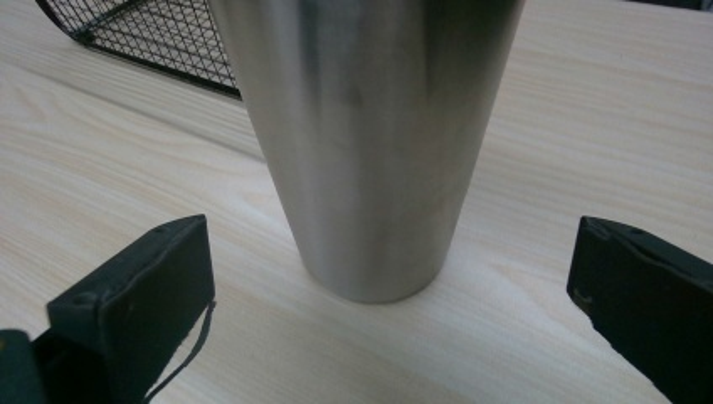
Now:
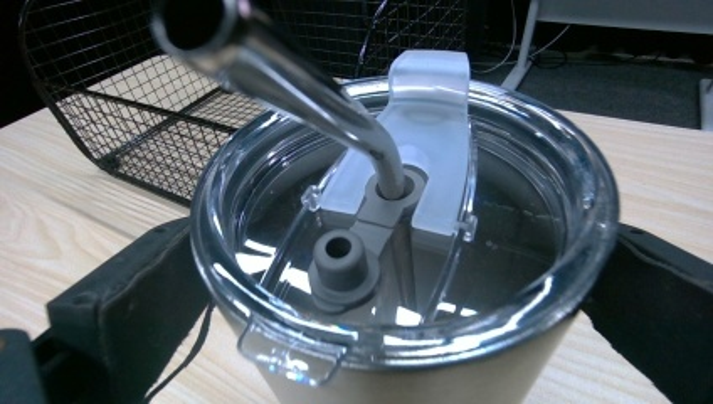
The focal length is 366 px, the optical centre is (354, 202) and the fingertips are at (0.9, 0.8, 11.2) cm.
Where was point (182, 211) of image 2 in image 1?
[166, 80]
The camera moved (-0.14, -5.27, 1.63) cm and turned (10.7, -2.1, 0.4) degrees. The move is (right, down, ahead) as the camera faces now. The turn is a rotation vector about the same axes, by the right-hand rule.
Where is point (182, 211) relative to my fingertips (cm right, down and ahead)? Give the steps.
Match in image 1: (166, 80)
Lens distortion: small
Corrected for the turn = (166, 80) rotated by (-10.7, 2.1, -0.4) degrees = (190, 155)
Shift in y = 155 - 211 = -56 px
Pixels from centre = 155 - 202 = -47 px
Depth = (focal length · move down - pixels from centre · move ahead) / shift = (366 · (-5.27) - (-47) · 1.63) / (-56) = (-1928.82 - (-76.61)) / (-56) = -1852.21 / (-56) = 33.1 cm
Right of the camera = (x - centre x) · depth / focal length = (182 - 354) · 33.1 / 366 = -15.6 cm
Down from the camera = (y - centre y) · depth / focal length = (211 - 202) · 33.1 / 366 = 0.8 cm
Offset = (right, down, depth) - fingertips = (-15.6, 0.8, 33.1) - (0.9, 0.8, 11.2) = (-16.5, 0.0, 21.9) cm
Would the fingertips close on that exact spot? no
